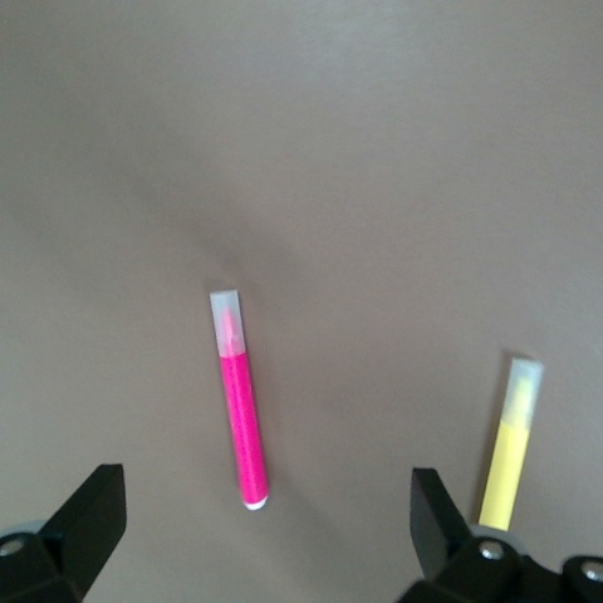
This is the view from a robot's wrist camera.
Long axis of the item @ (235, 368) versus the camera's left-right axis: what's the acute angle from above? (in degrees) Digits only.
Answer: 82
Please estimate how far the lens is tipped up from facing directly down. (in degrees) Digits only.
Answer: 15
